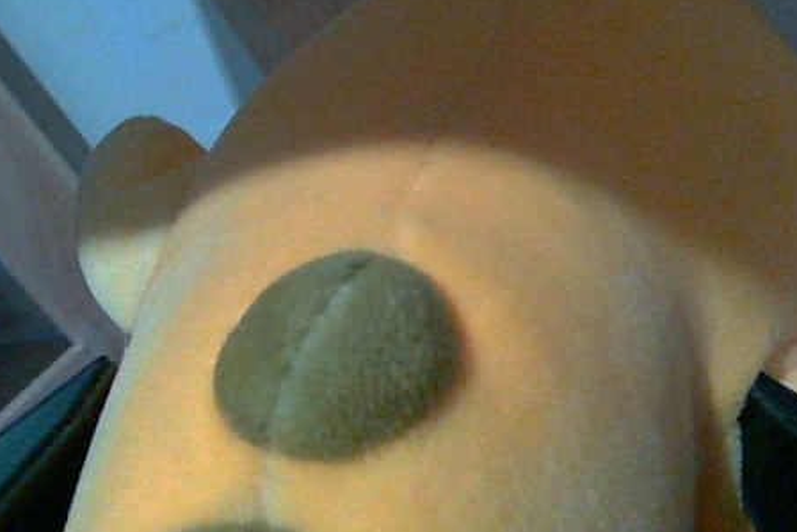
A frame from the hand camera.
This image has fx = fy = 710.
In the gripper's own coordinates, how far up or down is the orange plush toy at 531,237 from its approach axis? up: 3.2 cm
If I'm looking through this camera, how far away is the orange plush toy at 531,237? approximately 7.3 cm
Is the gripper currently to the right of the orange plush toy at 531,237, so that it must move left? no
